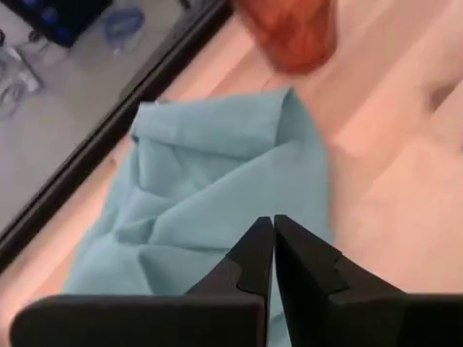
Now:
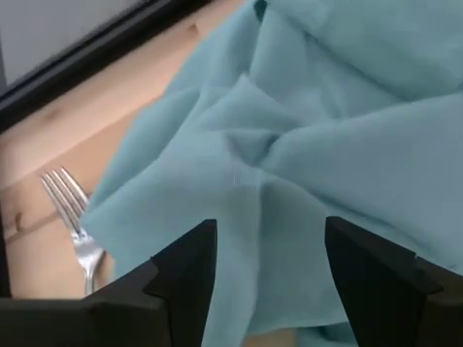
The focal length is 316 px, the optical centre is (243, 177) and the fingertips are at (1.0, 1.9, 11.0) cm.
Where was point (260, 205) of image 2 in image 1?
[142, 268]
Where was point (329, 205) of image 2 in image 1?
[202, 251]
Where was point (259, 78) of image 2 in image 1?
[147, 184]
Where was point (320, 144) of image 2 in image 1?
[185, 212]
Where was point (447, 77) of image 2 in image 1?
[264, 139]
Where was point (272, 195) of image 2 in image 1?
[146, 259]
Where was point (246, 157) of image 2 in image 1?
[133, 240]
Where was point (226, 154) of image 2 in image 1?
[115, 244]
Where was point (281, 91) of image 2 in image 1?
[165, 188]
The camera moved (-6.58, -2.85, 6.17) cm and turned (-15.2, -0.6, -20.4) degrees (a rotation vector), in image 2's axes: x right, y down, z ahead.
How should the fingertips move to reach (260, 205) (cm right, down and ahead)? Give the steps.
Same point in image 1: (142, 268)
Lens distortion: small
Corrected for the turn = (142, 268) rotated by (15.2, 0.6, 20.4) degrees = (138, 145)
Shift in x = 138 - 260 = -122 px
Pixels from centre = 138 - 243 = -105 px
Depth = (focal length * move right - pixels from centre * move ahead) / shift = (316 * (-6.58) - (-105) * 6.17) / (-122) = (-2079.28 - (-647.85)) / (-122) = -1431.43 / (-122) = 11.7 cm
Right of the camera = (x - centre x) * depth / focal length = (260 - 243) * 11.7 / 316 = 0.6 cm
Down from the camera = (y - centre y) * depth / focal length = (205 - 177) * 11.7 / 316 = 1.0 cm
Offset = (right, down, depth) - fingertips = (0.6, 1.0, 11.7) - (1.0, 1.9, 11.0) = (-0.4, -0.9, 0.7) cm
Is that point where the fingertips would close? maybe
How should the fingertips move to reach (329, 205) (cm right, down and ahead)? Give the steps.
Same point in image 1: (202, 251)
Lens distortion: small
Corrected for the turn = (202, 251) rotated by (15.2, 0.6, 20.4) degrees = (198, 150)
Shift in x = 198 - 329 = -131 px
Pixels from centre = 198 - 243 = -45 px
Depth = (focal length * move right - pixels from centre * move ahead) / shift = (316 * (-6.58) - (-45) * 6.17) / (-131) = (-2079.28 - (-277.65)) / (-131) = -1801.63 / (-131) = 13.8 cm
Right of the camera = (x - centre x) * depth / focal length = (329 - 243) * 13.8 / 316 = 3.8 cm
Down from the camera = (y - centre y) * depth / focal length = (205 - 177) * 13.8 / 316 = 1.2 cm
Offset = (right, down, depth) - fingertips = (3.8, 1.2, 13.8) - (1.0, 1.9, 11.0) = (2.8, -0.7, 2.8) cm
Is that point where the fingertips would close? no
